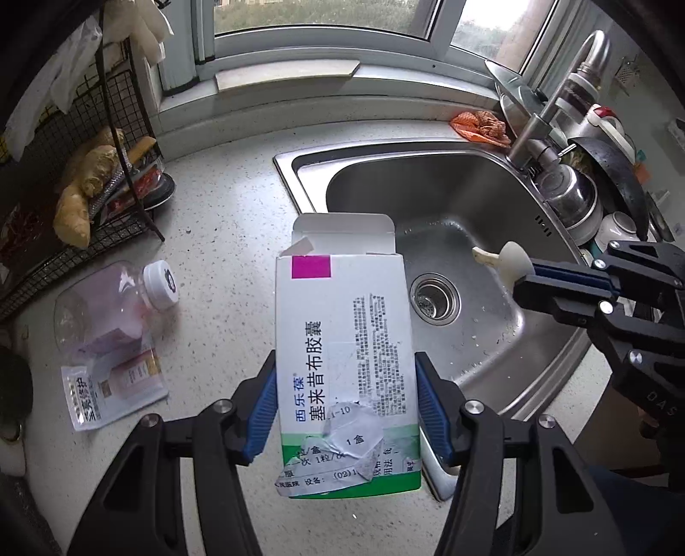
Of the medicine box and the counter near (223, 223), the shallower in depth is the medicine box.
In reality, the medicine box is five centimetres wide.
